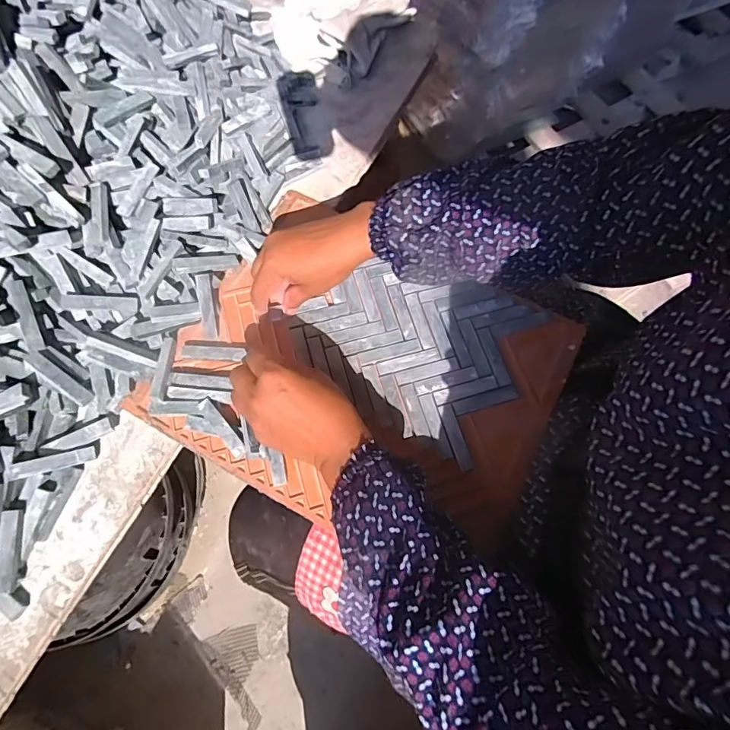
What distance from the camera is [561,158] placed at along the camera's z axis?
0.361 meters

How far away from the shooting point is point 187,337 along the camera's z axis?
0.458 m

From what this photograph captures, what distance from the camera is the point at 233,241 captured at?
0.465m

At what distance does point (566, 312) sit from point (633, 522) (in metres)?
0.330

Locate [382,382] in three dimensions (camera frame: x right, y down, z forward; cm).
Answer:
(1.7, 1.7, 44.3)

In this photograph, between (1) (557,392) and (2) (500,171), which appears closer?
(2) (500,171)

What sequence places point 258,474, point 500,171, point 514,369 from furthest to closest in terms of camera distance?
point 514,369 → point 258,474 → point 500,171

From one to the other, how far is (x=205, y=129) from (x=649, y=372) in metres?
0.480

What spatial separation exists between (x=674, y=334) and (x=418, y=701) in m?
0.262

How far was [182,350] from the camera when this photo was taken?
44.8 centimetres

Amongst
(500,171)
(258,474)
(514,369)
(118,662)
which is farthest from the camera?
(118,662)

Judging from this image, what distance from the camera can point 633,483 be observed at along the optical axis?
24.5 centimetres

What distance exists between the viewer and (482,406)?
438 millimetres

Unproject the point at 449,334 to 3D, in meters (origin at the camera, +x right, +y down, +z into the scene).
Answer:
(0.086, -0.031, 0.463)

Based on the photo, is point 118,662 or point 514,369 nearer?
point 514,369

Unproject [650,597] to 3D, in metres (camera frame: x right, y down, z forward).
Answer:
(0.126, 0.102, 0.200)

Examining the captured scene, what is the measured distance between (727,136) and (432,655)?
35.0 centimetres

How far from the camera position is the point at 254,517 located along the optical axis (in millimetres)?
468

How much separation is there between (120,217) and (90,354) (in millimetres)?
149

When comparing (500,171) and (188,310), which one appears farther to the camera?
(188,310)

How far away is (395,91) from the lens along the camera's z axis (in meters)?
0.589

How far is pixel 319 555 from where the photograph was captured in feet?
1.431

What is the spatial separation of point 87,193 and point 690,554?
53.5cm
